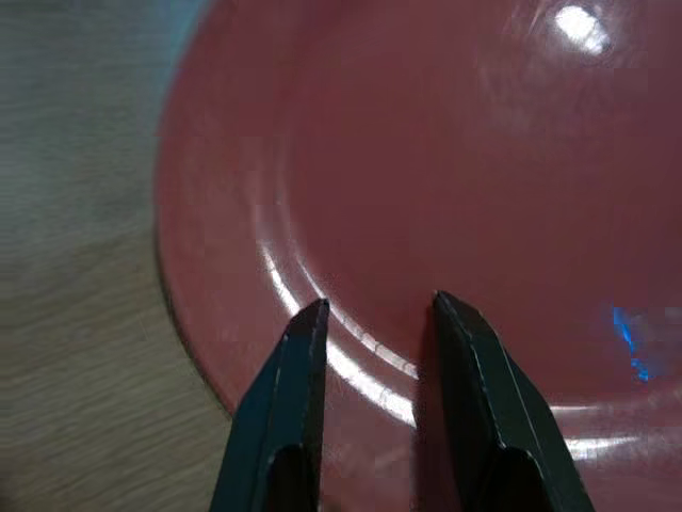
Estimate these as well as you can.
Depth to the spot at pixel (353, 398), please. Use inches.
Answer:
4.5
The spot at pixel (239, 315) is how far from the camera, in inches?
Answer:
4.4
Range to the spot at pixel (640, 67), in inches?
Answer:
4.7
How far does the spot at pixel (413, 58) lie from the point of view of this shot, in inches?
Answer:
5.0
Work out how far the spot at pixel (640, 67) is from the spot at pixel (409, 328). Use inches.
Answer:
3.8
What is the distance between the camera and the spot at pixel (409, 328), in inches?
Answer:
4.6
